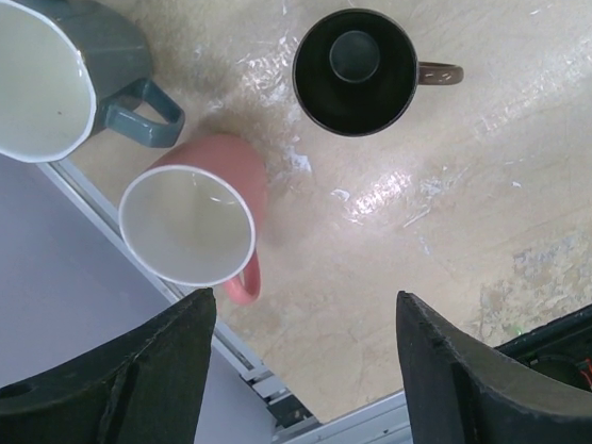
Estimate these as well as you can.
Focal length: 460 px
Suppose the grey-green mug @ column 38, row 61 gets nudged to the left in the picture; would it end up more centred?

no

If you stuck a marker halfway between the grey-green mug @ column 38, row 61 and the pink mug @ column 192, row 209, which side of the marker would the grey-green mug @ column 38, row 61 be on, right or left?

left

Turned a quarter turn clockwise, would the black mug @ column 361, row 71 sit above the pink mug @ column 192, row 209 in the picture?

no

